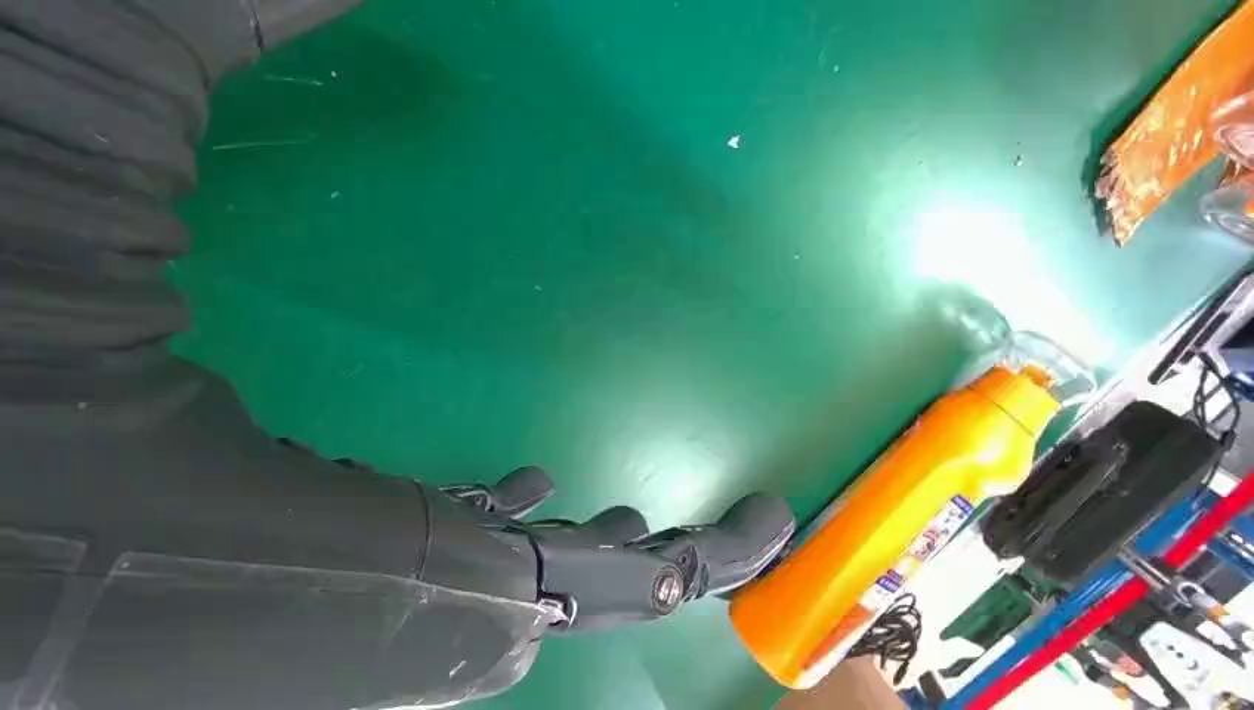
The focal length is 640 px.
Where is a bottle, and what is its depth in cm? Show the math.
Pixel: (956, 462)
Opposite edges: (756, 658), (1068, 355)
Apparent span = √((1068 − 756)² + (658 − 355)²) = 435 px
Actual span ≈ 28.1 cm
Distance from the camera = focal length × actual span ÷ apparent span = 640 × 28.1 ÷ 435 = 41.3 cm
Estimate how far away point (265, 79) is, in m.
0.137
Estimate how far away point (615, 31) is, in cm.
17.0
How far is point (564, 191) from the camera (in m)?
0.193
